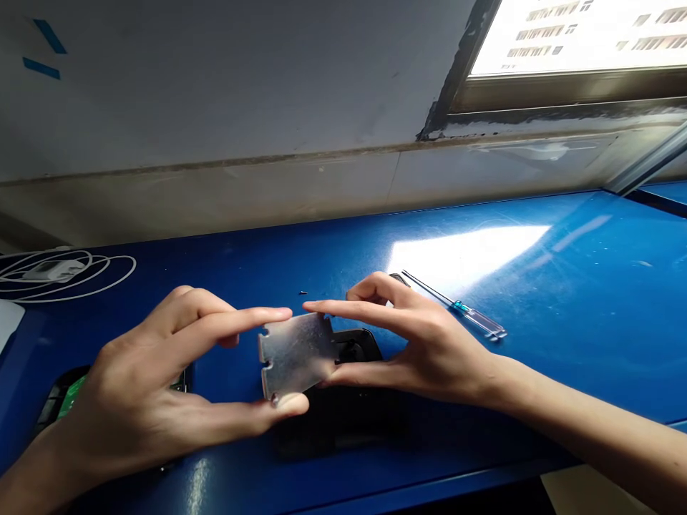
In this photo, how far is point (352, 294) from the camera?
18.3 centimetres

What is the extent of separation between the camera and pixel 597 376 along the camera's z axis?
23.8 centimetres

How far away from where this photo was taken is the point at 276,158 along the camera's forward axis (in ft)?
1.086

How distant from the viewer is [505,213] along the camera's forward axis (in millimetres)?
448

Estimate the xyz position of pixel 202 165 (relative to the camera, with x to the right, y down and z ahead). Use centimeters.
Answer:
(-21.0, -18.3, 30.8)

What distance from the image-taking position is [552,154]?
2.251ft

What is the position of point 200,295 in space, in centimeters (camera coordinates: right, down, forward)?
(-7.6, 2.7, 11.0)

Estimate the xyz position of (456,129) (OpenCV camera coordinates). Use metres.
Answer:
(0.174, -0.268, 0.382)

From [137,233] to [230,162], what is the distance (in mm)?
249

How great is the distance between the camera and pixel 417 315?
6.15 inches

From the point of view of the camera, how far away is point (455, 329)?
15.9 centimetres

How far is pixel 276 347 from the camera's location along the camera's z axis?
0.120 metres

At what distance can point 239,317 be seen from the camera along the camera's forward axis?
11.0cm

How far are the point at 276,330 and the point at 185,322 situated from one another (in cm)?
4.7
